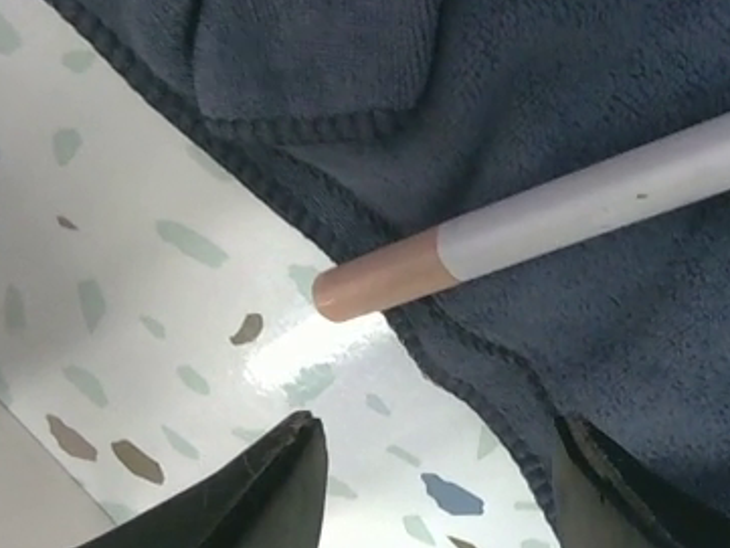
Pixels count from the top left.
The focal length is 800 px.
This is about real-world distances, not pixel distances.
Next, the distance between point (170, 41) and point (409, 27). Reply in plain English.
Somewhere around 50 mm.

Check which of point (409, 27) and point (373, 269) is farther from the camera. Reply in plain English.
Point (373, 269) sits farther back.

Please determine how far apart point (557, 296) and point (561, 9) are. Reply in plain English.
Just about 60 mm.

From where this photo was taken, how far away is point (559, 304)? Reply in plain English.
About 170 mm.

